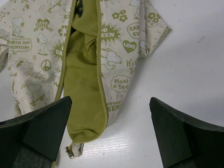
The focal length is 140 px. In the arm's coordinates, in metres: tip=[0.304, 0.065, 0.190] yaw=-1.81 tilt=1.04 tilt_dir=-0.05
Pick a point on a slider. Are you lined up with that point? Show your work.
Slider: at (70, 151)
Where the gripper would land if lowered straight down: (137, 101)
Offset right in the image ≈ -0.160 m
Offset up in the image ≈ -0.121 m
Image right, in the arm's axes = (cos(yaw), sin(yaw)) = (cos(-1.81), sin(-1.81)) = (-0.237, -0.972)
Image up, in the arm's axes = (-sin(yaw), cos(yaw)) = (0.972, -0.237)
Move = offset right × image right + offset up × image up = -0.160 × (-0.237, -0.972) + (-0.121) × (0.972, -0.237) = (-0.080, 0.184) m
Goal = tip + move = (0.304, 0.065) + (-0.080, 0.184) = (0.224, 0.249) m
Distance to move = √((-0.080)² + 0.184²) = 0.201 m
Lined up (within 0.02 m)? 0.201 ≥ 0.02, so no
